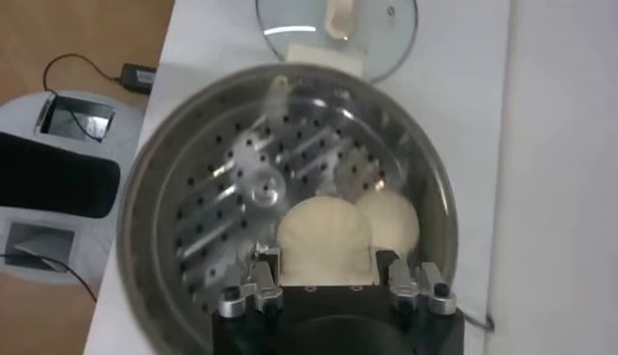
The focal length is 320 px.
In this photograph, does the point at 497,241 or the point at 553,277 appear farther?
the point at 497,241

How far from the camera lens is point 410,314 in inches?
5.66

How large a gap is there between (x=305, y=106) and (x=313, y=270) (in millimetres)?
186

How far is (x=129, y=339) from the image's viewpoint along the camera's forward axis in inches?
17.29

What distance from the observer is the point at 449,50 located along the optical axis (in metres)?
0.56

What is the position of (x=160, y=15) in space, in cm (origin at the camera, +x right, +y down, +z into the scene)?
(-61.4, -68.1, 128.2)

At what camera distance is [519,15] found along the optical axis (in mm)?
585

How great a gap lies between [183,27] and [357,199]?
15.87 inches

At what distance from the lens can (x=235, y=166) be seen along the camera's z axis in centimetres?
33.9

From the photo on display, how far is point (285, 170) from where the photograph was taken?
344 millimetres

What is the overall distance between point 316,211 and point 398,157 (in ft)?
0.48

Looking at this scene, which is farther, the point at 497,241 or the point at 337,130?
the point at 497,241

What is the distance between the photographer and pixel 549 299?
45.8 centimetres

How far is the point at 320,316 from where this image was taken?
0.453 ft

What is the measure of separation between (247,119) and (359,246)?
0.636 ft

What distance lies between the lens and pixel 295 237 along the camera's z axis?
232 mm

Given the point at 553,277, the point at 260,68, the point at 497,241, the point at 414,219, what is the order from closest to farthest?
1. the point at 260,68
2. the point at 414,219
3. the point at 553,277
4. the point at 497,241

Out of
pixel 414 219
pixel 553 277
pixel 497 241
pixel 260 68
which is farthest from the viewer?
pixel 497 241

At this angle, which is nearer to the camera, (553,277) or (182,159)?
(182,159)

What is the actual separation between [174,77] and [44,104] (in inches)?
29.23

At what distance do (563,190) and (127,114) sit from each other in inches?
43.00

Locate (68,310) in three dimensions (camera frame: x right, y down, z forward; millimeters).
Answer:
(-817, 425, 1055)

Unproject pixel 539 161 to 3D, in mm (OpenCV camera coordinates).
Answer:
(367, -35, 509)
